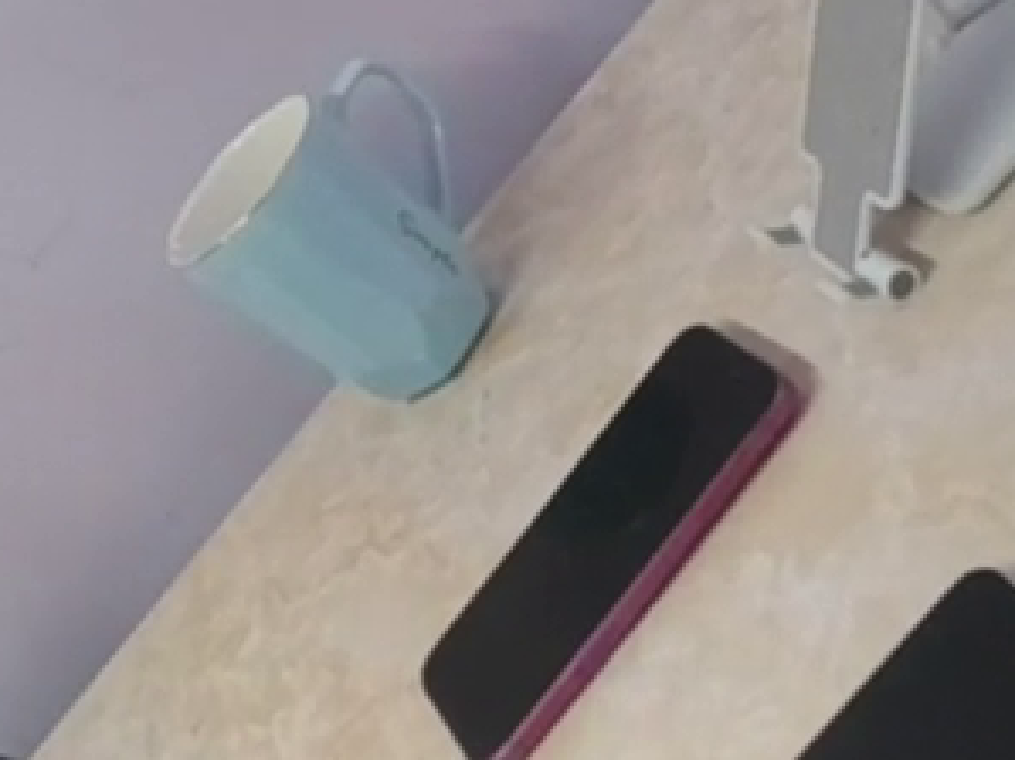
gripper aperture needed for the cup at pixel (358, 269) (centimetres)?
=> 12.0 cm
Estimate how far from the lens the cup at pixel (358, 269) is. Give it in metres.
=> 0.640 m
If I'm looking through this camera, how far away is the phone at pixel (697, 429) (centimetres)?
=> 51.4 cm
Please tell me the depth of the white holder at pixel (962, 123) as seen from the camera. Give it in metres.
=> 0.513 m
